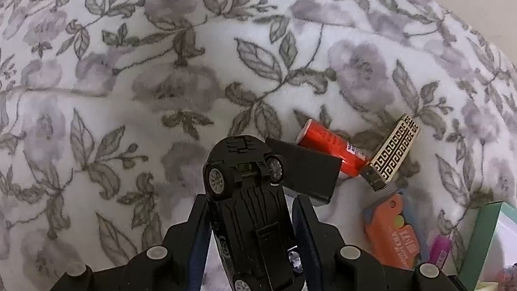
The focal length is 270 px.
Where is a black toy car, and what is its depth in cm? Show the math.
Pixel: (249, 217)
Opposite edges: (213, 232), (290, 218)
Size in pixels = sqrt((290 - 213)^2 + (232 - 218)^2) = 78 px
Actual size: about 3.2 cm
Depth = focal length * actual size / size in pixels = 270 * 3.2 / 78 = 11.1 cm
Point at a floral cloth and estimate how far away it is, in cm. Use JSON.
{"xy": [70, 109], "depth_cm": 20.3}
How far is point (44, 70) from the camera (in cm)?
22.6
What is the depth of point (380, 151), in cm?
17.6
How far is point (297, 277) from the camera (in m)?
0.100
